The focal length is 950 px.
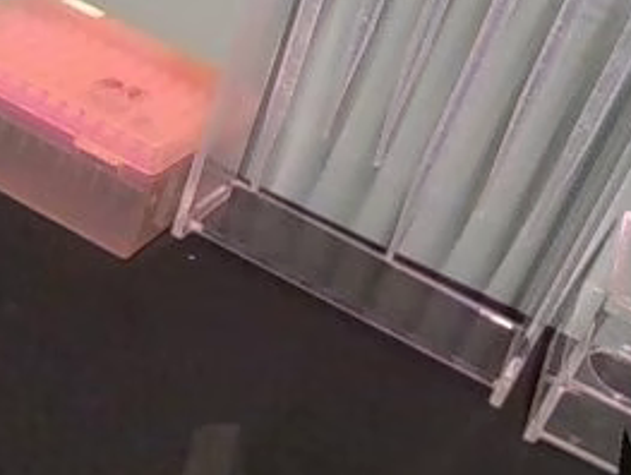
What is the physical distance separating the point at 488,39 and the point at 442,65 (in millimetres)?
24

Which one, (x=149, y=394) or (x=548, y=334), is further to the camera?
(x=548, y=334)

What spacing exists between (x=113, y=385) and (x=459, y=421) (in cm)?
12.9

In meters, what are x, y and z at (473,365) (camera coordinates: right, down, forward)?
(0.066, 0.052, 0.392)

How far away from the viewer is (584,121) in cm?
38.1

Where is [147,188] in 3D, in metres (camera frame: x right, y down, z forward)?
(-0.063, -0.019, 0.366)

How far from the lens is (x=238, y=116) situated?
1.363 ft

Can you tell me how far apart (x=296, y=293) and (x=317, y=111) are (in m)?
0.087

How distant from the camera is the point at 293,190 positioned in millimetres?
453

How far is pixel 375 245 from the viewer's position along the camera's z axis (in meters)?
0.447

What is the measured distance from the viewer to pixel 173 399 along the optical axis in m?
0.329

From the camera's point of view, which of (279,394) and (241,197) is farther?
(241,197)

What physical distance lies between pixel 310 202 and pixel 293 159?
0.023m

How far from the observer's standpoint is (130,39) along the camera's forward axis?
1.389 feet

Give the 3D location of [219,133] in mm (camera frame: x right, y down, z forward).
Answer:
(-40, -45, 402)

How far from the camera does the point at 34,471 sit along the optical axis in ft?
0.951

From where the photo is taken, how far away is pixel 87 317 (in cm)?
34.8

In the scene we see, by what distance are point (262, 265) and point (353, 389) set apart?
0.074 meters

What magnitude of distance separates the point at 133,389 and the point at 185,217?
0.095 meters

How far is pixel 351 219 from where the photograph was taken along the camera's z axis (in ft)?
1.473
